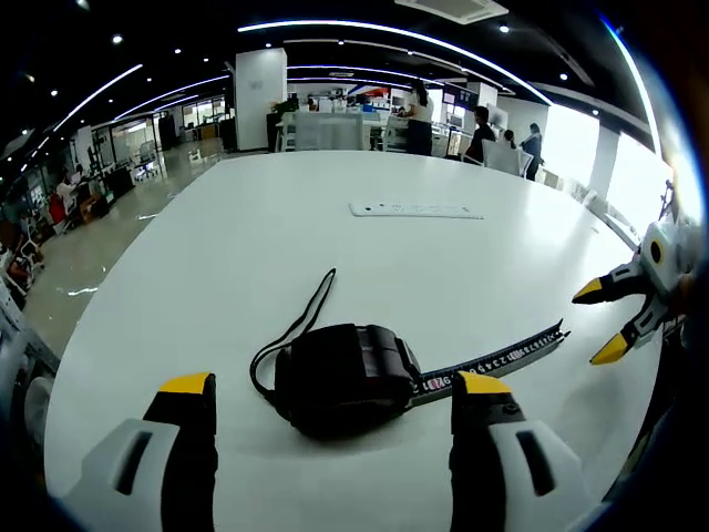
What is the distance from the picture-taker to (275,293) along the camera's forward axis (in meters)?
0.245

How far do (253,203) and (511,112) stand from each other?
6.275 meters

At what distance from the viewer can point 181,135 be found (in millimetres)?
4180

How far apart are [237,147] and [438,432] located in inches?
224.97

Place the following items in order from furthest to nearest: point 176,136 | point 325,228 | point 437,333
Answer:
1. point 176,136
2. point 325,228
3. point 437,333

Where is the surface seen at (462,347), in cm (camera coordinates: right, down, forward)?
(11.5, 7.6, 19.8)

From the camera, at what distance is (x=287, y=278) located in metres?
0.264

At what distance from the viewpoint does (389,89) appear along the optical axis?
465.3 centimetres

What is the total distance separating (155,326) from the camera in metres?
0.191

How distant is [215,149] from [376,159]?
5.070 m

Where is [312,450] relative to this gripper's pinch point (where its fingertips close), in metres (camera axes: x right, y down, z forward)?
(-0.026, 0.069, 0.012)

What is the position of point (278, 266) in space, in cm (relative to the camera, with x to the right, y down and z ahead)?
(-8.2, -0.4, 28.1)

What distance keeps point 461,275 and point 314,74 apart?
21.500ft

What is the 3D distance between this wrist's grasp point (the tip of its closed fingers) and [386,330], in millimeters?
33

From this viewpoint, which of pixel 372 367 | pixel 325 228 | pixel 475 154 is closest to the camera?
pixel 372 367

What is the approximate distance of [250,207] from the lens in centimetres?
41.0

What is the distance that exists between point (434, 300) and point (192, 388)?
9.44 inches

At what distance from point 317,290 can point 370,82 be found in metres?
6.546

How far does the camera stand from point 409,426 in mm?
143

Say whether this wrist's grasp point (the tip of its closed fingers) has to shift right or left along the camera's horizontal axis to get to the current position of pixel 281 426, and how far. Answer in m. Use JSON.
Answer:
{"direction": "left", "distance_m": 0.050}

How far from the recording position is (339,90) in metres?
4.684

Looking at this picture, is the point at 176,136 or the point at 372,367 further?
the point at 176,136

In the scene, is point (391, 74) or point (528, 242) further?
point (391, 74)

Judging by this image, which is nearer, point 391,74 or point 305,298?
point 305,298

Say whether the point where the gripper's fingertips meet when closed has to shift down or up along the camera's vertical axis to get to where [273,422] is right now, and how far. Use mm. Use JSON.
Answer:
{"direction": "down", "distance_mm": 56}

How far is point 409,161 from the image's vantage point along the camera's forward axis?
786mm

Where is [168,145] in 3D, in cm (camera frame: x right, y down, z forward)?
(-447.0, -315.6, 403.9)
